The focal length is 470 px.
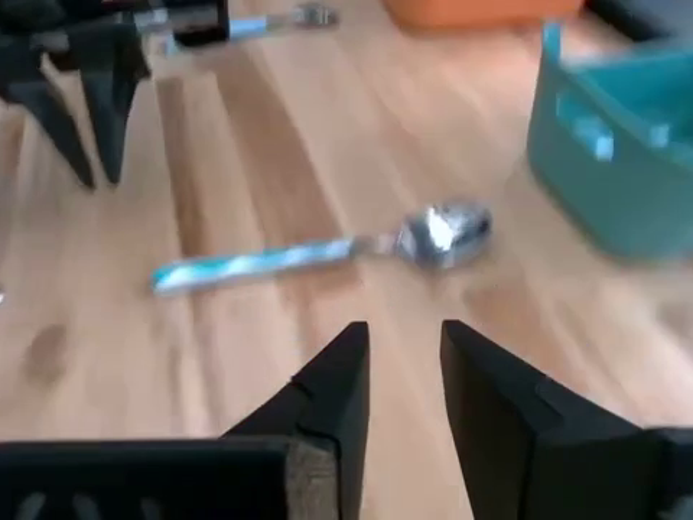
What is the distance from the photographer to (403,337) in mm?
227

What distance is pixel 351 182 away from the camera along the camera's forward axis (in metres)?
0.295

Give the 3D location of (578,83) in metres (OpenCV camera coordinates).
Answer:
(0.115, -0.088, 0.227)

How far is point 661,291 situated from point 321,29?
0.340 m

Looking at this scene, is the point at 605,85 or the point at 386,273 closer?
the point at 386,273

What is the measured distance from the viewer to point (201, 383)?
0.212 meters

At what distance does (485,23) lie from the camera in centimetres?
41.6

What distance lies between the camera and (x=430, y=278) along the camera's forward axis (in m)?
0.250

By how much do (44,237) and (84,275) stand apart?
40 mm

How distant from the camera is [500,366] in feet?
0.259

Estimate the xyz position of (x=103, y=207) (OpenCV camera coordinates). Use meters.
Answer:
(-0.142, -0.031, 0.278)

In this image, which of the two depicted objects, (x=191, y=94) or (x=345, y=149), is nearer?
(x=345, y=149)

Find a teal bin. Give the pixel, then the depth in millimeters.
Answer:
[644, 159], 206 millimeters

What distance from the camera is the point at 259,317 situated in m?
0.233

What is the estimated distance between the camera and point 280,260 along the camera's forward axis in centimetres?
24.7

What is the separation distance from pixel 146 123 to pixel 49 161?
6.5 centimetres

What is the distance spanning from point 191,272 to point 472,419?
7.41 inches

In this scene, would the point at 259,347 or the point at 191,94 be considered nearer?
the point at 259,347
